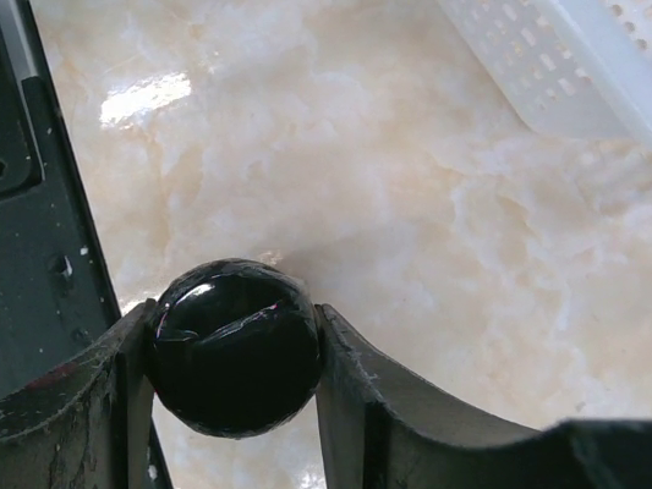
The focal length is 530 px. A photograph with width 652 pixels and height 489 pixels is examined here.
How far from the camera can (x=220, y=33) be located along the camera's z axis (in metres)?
0.235

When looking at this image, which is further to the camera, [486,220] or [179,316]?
[486,220]

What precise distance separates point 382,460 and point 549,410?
0.194 metres

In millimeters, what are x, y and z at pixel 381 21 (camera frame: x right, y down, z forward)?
(24, -101, 245)

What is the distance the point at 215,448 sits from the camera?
8.68 inches

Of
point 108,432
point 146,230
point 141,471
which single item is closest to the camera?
point 108,432

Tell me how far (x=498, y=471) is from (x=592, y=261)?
228mm

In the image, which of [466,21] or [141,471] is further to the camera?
[466,21]

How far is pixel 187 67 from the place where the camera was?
0.232 metres

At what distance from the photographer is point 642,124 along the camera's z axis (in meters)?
0.144

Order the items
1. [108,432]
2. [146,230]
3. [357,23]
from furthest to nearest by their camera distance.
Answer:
[357,23]
[146,230]
[108,432]

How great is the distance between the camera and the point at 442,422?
2.93 inches

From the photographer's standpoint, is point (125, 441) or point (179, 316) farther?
point (179, 316)

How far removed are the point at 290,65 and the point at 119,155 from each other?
0.285 feet

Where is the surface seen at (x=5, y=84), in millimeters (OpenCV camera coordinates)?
(-139, -70, 212)

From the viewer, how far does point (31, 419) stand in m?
0.068

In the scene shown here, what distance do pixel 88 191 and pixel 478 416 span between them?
0.195m

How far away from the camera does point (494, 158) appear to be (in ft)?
0.814

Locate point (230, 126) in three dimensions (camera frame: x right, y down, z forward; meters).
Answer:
(-0.043, -0.053, 0.232)

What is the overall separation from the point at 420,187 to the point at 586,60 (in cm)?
10.3

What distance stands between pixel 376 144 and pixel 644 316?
0.140 m

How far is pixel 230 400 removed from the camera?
118 mm

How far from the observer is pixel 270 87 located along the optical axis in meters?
0.236
